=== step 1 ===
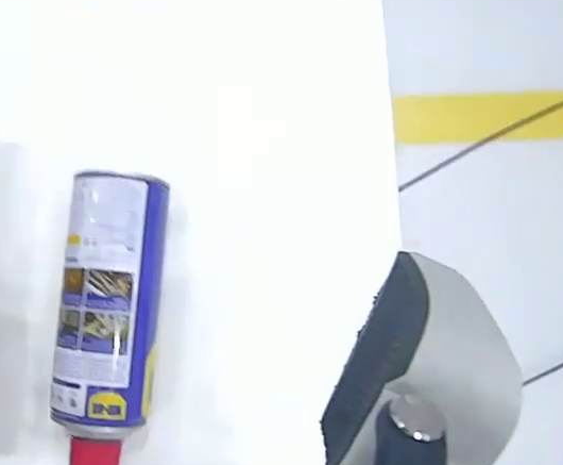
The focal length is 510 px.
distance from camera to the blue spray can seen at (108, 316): 29.6 cm
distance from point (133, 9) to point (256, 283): 22.5 cm
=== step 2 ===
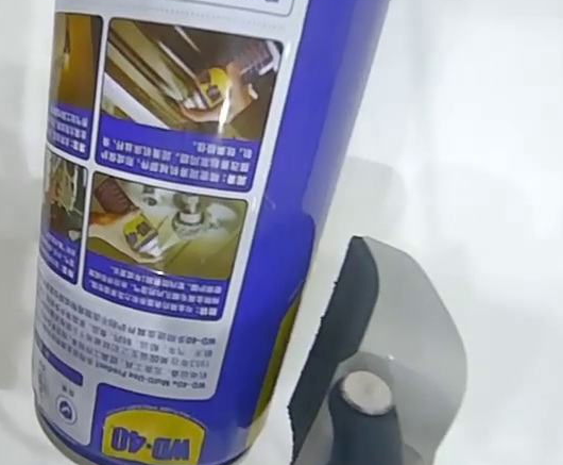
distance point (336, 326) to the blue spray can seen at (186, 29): 5.7 cm
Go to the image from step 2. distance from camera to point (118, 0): 8.3 cm
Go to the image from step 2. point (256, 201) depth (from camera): 9.6 cm
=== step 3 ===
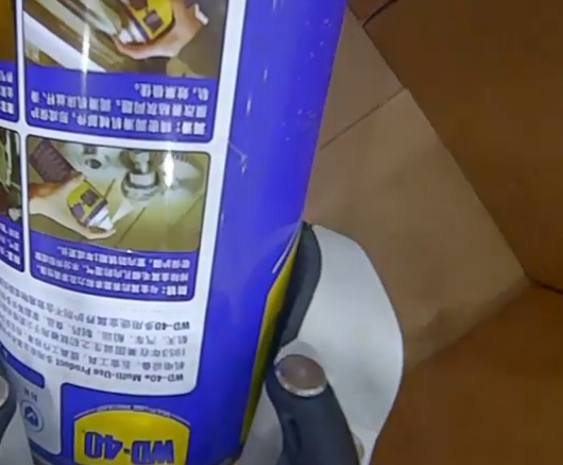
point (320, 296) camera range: 9.9 cm
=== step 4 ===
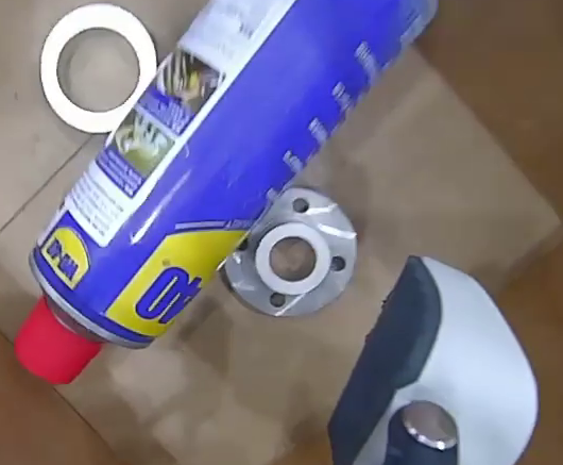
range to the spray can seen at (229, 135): 16.0 cm
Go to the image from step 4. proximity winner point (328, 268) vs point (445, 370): point (445, 370)
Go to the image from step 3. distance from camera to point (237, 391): 9.2 cm
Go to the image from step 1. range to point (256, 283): 37.7 cm
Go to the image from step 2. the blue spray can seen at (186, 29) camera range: 8.3 cm
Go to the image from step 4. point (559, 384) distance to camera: 19.5 cm
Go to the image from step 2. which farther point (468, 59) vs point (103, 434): point (468, 59)
